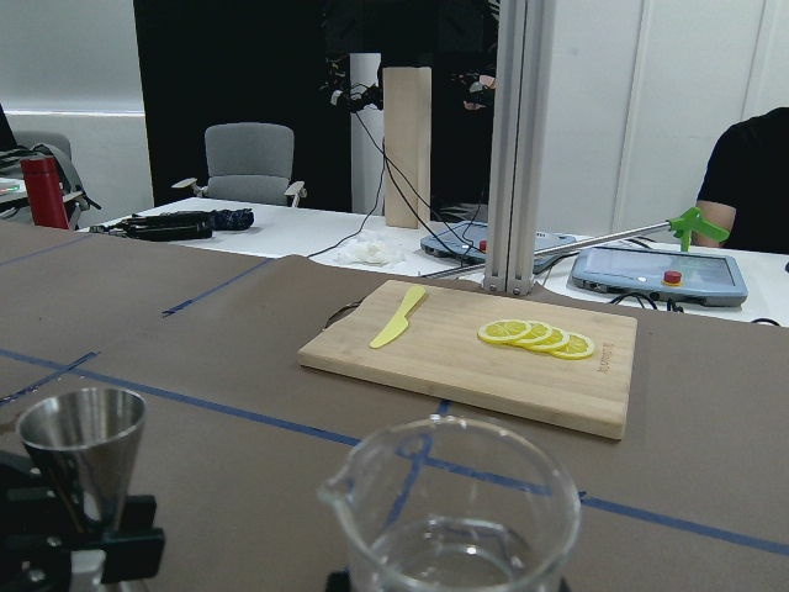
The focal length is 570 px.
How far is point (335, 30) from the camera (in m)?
1.40
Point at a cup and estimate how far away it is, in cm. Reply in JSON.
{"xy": [450, 505], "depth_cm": 26.1}
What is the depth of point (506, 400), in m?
0.53
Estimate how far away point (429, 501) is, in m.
0.26
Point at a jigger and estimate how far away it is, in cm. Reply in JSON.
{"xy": [96, 422], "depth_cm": 26.0}
